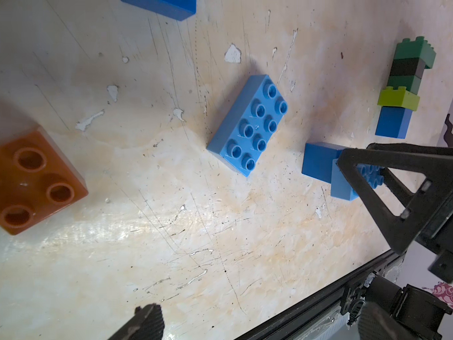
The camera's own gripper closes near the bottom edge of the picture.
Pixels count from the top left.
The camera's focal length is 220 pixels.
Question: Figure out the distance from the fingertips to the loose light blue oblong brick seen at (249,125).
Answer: 108 mm

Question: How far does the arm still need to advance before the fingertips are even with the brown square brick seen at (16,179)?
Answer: 19 mm

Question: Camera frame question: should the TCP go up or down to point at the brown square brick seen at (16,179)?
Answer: Up

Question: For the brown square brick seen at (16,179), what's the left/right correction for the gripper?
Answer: 97 mm left

